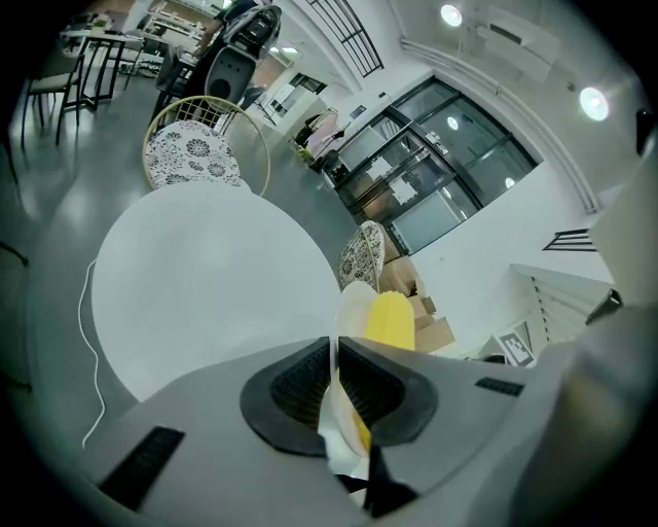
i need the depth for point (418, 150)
I'd estimate 281 centimeters.
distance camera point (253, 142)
It's 221 centimeters away.
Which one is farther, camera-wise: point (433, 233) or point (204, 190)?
point (433, 233)
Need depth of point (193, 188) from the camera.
Roughly 24 centimeters.
